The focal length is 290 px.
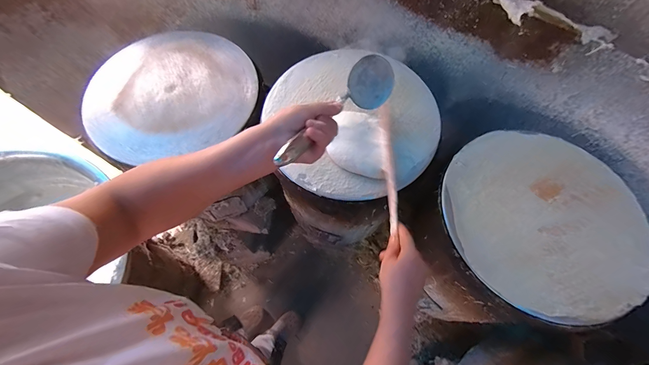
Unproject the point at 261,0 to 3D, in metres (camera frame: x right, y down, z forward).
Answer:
(-0.168, -0.485, 0.767)

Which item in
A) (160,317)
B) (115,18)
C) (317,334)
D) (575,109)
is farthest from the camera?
(317,334)

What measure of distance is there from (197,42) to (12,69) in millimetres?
603

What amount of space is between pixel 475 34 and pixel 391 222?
48.6 centimetres

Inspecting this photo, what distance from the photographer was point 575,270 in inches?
19.47

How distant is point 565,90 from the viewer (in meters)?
0.642

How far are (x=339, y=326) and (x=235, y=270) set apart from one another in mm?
529

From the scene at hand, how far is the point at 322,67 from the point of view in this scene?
2.184 feet

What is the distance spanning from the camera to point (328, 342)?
120.7 cm

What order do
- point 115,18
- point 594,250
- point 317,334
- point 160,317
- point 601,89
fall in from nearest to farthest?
point 160,317 < point 594,250 < point 601,89 < point 115,18 < point 317,334

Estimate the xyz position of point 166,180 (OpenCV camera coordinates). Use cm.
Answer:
(-17.8, -0.2, 32.5)

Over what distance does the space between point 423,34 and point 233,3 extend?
51.6cm

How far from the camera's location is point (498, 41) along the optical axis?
0.640 m

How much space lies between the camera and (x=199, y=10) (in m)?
0.820

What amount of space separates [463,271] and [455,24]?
1.757ft

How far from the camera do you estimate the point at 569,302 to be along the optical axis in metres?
0.481

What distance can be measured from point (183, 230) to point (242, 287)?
41.1cm

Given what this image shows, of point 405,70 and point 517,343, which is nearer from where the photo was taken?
point 405,70

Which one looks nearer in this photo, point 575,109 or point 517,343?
point 575,109

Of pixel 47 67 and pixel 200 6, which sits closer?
pixel 200 6

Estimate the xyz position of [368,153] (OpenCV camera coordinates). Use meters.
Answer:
(0.086, -0.057, 0.560)

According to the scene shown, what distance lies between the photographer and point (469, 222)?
535 mm

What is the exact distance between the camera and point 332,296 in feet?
4.262
